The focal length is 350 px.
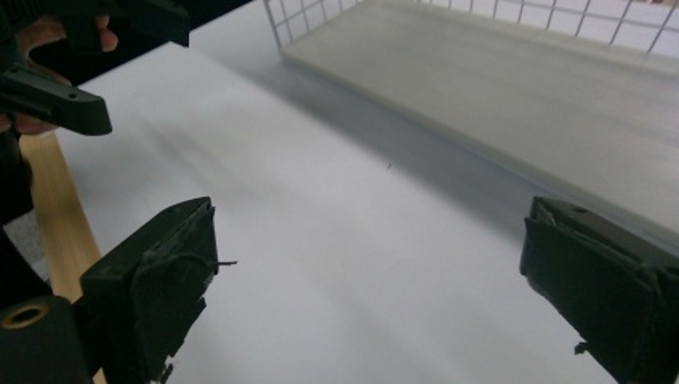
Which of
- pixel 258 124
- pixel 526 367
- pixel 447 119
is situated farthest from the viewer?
pixel 258 124

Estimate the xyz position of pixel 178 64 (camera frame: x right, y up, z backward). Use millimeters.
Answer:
(-196, 155, -423)

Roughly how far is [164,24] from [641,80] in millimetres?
328

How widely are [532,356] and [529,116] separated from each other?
0.157 m

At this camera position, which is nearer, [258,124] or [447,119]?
[447,119]

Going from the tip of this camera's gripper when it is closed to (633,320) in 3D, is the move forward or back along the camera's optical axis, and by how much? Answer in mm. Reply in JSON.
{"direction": "back", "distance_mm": 50}

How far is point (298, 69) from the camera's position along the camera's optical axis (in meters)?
0.364

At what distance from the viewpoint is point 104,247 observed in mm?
251

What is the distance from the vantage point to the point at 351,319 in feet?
0.619

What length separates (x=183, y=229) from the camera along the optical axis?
75mm

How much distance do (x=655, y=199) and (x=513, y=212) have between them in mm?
69

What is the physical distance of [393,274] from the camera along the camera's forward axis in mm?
201

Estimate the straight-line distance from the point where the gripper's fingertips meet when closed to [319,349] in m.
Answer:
0.105

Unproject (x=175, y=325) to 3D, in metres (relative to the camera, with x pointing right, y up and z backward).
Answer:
(-0.033, -0.027, -0.069)

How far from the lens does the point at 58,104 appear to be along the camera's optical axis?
0.157 meters

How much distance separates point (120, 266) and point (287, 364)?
14.4 centimetres

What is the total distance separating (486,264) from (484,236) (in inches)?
0.75

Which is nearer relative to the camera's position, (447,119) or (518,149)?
(518,149)

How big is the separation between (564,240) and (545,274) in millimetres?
12

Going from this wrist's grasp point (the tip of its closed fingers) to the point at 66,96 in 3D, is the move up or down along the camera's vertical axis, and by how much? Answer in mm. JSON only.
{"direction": "up", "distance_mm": 49}

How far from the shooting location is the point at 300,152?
28.1 cm

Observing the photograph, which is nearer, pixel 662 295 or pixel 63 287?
pixel 662 295

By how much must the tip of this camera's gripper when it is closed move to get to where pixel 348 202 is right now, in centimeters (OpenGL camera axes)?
(-0.2, -0.1, -12.8)

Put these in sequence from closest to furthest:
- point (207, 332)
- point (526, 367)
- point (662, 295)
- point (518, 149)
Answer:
point (662, 295) < point (526, 367) < point (207, 332) < point (518, 149)

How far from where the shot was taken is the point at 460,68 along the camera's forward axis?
0.289 metres

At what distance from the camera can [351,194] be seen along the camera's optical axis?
0.800 feet

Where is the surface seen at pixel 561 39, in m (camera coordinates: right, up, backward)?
(0.188, 0.129, -0.291)
